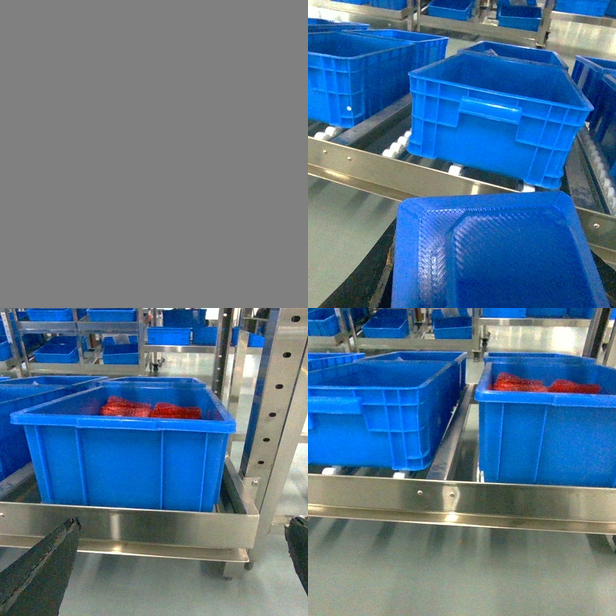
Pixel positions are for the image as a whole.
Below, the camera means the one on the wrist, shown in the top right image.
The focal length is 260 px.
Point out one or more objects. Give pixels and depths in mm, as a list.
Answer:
- bottom shelf (325, 159): 524 mm
- empty blue bin (498, 121): 455 mm

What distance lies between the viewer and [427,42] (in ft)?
3.223

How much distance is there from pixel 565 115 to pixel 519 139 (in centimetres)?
8.4

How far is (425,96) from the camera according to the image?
465 millimetres

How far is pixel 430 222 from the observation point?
6.6 cm

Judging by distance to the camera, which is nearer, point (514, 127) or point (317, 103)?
point (514, 127)

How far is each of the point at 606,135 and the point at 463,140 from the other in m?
0.417

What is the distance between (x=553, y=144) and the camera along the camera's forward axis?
45.2 centimetres

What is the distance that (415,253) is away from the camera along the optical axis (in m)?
0.062

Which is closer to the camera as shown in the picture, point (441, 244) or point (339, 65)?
point (441, 244)

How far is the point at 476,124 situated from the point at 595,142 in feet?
1.440

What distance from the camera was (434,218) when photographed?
66 millimetres

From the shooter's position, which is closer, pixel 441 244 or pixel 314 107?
pixel 441 244

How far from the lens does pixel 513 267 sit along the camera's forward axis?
0.061 m

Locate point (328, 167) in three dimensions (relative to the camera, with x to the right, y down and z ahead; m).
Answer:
(-0.280, 0.029, 0.532)

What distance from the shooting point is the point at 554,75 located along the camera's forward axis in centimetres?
77.6

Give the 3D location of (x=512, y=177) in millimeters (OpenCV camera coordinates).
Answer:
(100, 47, 514)

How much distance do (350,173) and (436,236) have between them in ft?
1.684
